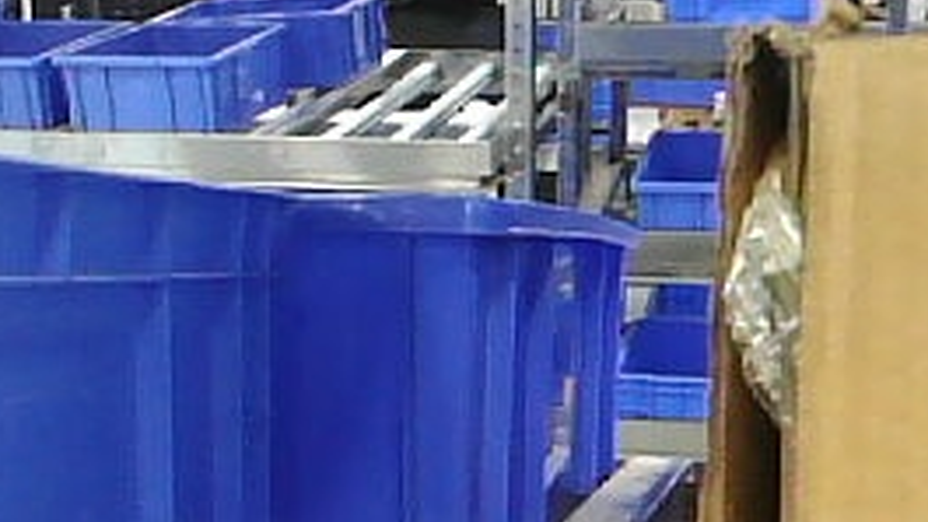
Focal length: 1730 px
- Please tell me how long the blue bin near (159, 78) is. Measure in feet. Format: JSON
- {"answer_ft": 1.1}
